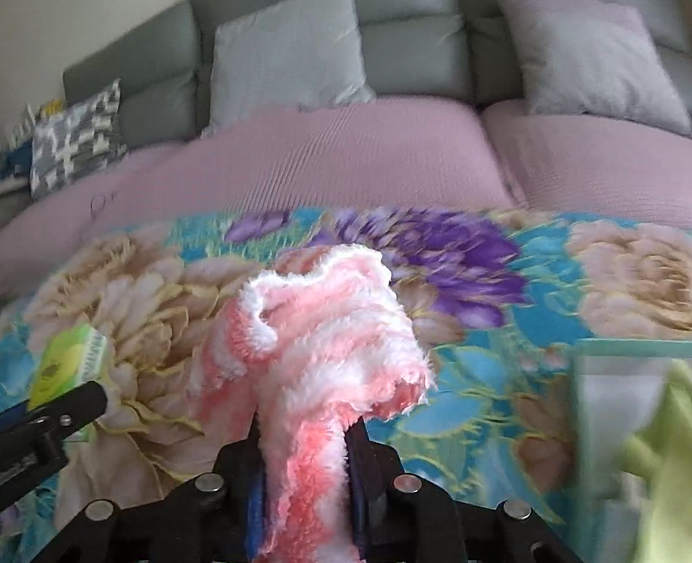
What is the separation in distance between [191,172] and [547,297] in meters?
0.582

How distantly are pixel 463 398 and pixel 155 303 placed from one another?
0.265 m

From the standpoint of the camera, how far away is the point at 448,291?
0.251m

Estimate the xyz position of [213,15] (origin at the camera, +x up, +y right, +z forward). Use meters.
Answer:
(0.850, -0.375, 0.863)

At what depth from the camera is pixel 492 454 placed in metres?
0.158

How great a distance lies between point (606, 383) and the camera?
0.548 feet

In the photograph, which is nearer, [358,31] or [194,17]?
[358,31]

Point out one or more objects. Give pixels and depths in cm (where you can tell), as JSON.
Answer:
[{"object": "pink-and-white cloth", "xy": [314, 368], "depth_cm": 10.4}, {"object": "floral blanket", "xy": [622, 267]}, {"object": "clear bin", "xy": [586, 433]}]

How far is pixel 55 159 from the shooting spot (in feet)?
2.791

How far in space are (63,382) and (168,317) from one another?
142 mm

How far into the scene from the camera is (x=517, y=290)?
240 millimetres

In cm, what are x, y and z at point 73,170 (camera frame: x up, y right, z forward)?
(37.5, -82.9, 86.7)

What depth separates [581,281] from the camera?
23.5 centimetres

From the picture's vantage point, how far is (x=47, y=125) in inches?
34.76

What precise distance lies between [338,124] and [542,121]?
14.30 inches

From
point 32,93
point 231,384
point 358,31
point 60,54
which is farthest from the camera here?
point 32,93

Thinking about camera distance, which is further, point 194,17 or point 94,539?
point 194,17

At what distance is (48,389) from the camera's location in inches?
5.36
